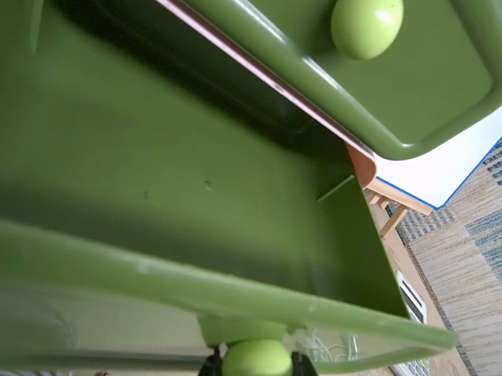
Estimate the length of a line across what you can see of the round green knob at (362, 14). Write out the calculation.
Actual size ≈ 2.3 cm
Edge pixels: (336, 1), (398, 32)
Size in the image = √((398 - 336)² + (32 - 1)²) = 69 px
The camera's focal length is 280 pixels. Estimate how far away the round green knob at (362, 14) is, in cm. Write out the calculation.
Distance from the camera = focal length × actual size / size in the image = 280 × 2.3 / 69 = 9.3 cm
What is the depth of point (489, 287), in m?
0.52
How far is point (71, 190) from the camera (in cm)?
9.7
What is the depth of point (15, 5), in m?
0.09
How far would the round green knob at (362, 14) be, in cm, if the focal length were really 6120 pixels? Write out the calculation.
Distance from the camera = focal length × actual size / size in the image = 6120 × 2.3 / 69 = 204.0 cm
